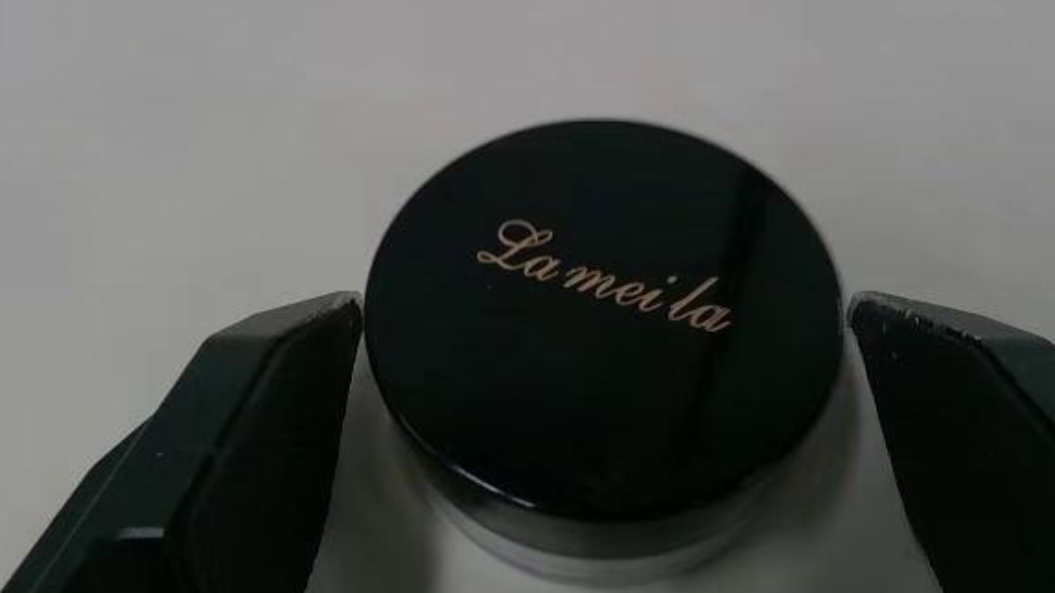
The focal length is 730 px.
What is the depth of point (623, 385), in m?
0.07
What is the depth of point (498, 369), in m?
0.08
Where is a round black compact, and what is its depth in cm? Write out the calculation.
Pixel: (604, 317)
Endpoints: (411, 200), (774, 472)
Apparent size = sqrt((774 - 411)**2 + (472 - 200)**2) = 454 px
Actual size ~ 5.2 cm
Distance = focal length * actual size / apparent size = 730 * 5.2 / 454 = 8.4 cm
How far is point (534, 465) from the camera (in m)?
0.07
